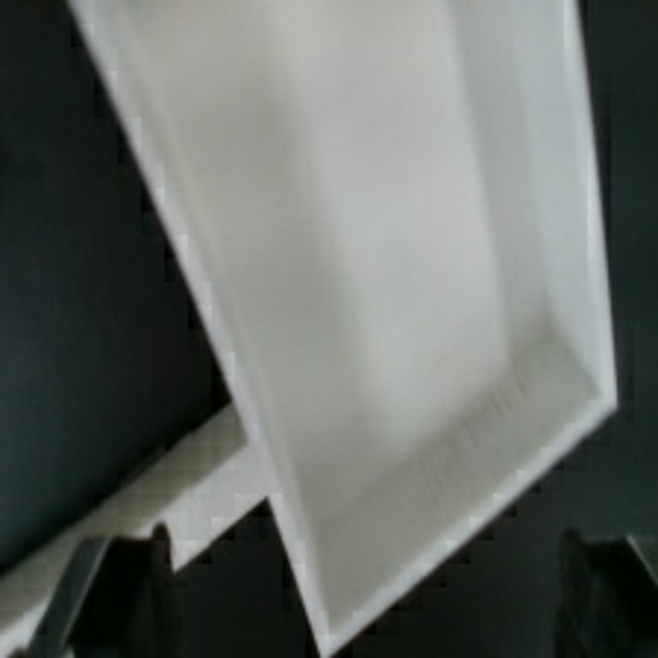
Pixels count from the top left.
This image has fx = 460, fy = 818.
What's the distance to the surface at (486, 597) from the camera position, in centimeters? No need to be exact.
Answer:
32 centimeters from the camera.
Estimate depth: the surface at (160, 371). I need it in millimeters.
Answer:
The surface at (160, 371) sits about 231 millimeters away.
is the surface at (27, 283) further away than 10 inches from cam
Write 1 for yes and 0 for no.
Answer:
0
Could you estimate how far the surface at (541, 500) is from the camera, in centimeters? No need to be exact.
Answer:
The camera is 31 centimeters from the surface at (541, 500).
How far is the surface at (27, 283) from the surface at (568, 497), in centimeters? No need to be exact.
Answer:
About 32 centimeters apart.
